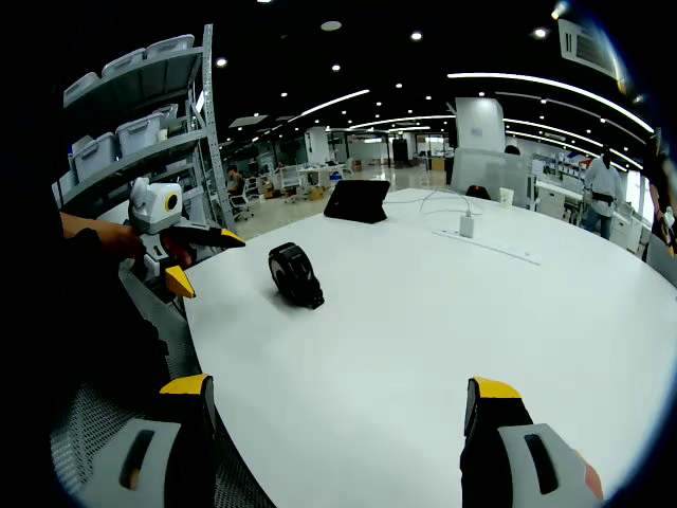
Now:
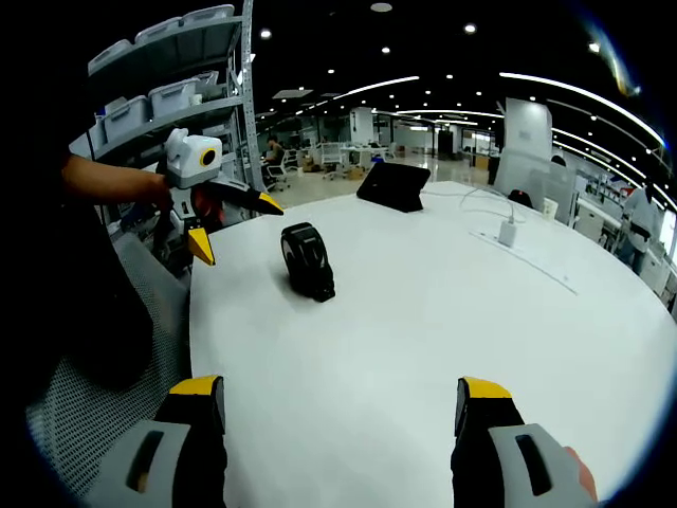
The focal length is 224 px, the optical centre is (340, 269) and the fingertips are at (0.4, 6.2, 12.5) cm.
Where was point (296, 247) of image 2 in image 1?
[286, 264]
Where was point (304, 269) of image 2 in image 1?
[294, 282]
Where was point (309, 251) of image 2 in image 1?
[297, 266]
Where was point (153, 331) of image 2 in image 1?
[167, 357]
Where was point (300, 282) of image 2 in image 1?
[293, 293]
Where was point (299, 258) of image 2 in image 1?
[290, 274]
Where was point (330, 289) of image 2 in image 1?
[319, 296]
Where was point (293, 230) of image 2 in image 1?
[280, 250]
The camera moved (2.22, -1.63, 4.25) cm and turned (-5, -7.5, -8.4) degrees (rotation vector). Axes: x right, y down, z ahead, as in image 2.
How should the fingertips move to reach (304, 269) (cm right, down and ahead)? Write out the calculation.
Same point in image 1: (294, 282)
Lens distortion: small
Corrected for the turn = (294, 282) rotated by (5, 7.5, 8.4) degrees = (324, 258)
Shift in x = 324 - 304 = 20 px
Pixels from centre = 324 - 340 = -16 px
Depth = (focal length * move right - pixels from centre * move ahead) / shift = (224 * 2.22 - (-16) * 4.25) / 20 = (497.28 - (-68)) / 20 = 565.28 / 20 = 28.3 cm
Right of the camera = (x - centre x) * depth / focal length = (304 - 340) * 28.3 / 224 = -4.5 cm
Down from the camera = (y - centre y) * depth / focal length = (269 - 269) * 28.3 / 224 = 0.0 cm
From the fingertips = (right, down, depth) - fingertips = (-4.5, 0.0, 28.3) - (0.4, 6.2, 12.5) = (-4.9, -6.2, 15.8) cm
Between the fingers? no
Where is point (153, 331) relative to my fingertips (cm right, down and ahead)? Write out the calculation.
Same point in image 1: (167, 357)
Lens distortion: large, but it mostly cancels out here
Corrected for the turn = (167, 357) rotated by (5, 7.5, 8.4) degrees = (205, 308)
Shift in x = 205 - 153 = 52 px
Pixels from centre = 205 - 340 = -135 px
Depth = (focal length * move right - pixels from centre * move ahead) / shift = (224 * 2.22 - (-135) * 4.25) / 52 = (497.28 - (-573.75)) / 52 = 1071.03 / 52 = 20.6 cm
Right of the camera ~ -24.1 cm
Down from the camera ~ 8.0 cm
From the fingertips = (right, down, depth) - fingertips = (-24.1, 8.0, 20.6) - (0.4, 6.2, 12.5) = (-24.5, 1.8, 8.1) cm
Between the fingers? no
